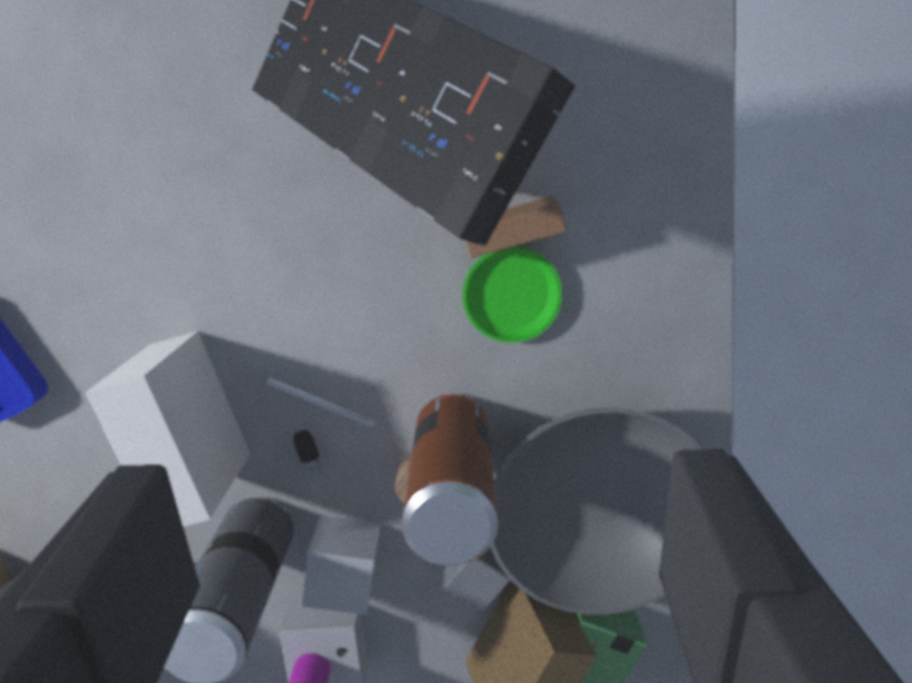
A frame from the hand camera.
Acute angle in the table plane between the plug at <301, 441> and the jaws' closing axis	77°
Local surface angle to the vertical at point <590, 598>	23°
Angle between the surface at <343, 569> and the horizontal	0°
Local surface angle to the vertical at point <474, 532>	90°
